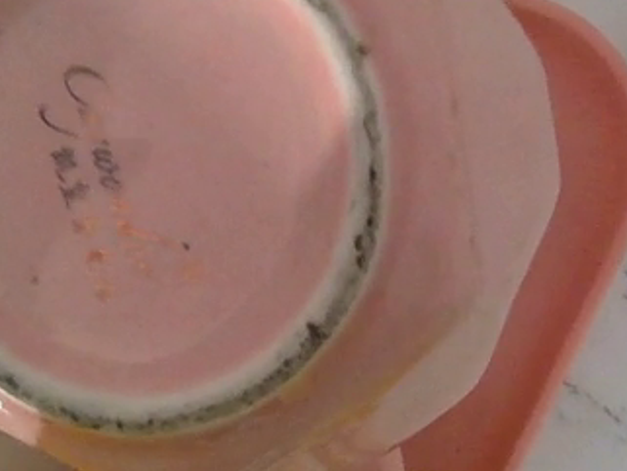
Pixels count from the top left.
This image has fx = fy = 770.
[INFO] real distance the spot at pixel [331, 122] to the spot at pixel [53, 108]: 2.5 cm
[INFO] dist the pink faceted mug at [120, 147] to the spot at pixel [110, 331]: 1.6 cm
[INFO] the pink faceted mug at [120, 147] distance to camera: 6.5 cm
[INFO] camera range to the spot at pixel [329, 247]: 6.1 cm
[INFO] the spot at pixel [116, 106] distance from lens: 6.5 cm
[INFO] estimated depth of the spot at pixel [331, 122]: 6.0 cm
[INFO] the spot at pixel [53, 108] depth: 6.5 cm
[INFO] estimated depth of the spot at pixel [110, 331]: 6.7 cm
